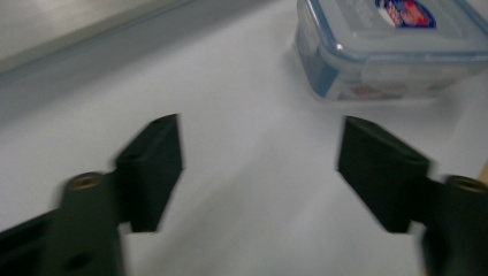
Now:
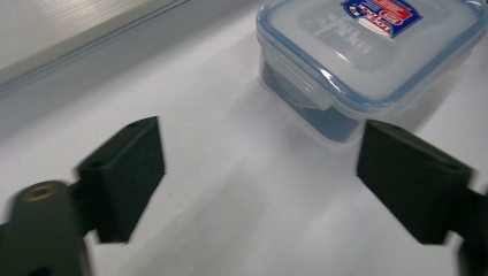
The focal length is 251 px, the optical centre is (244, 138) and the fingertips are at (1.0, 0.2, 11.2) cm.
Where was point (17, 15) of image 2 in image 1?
[14, 11]
